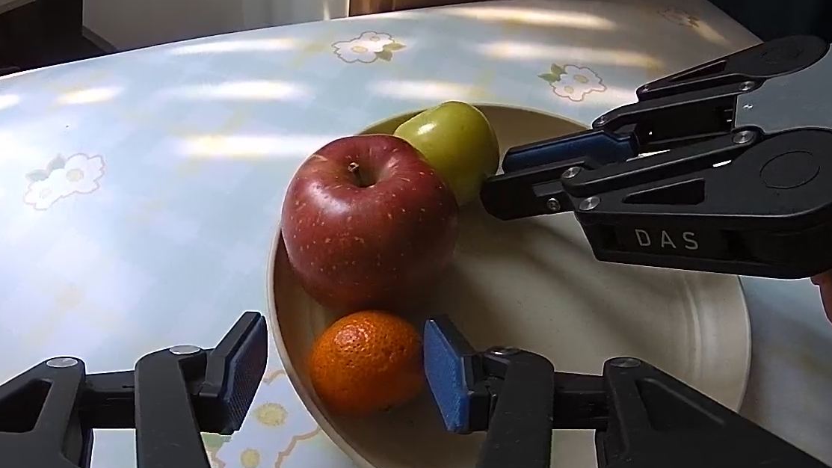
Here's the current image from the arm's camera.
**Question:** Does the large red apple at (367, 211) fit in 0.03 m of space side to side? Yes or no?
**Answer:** no

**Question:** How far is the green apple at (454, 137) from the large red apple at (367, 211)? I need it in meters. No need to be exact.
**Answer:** Looks like 0.07 m.

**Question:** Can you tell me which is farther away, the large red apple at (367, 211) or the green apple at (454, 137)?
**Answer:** It's the green apple.

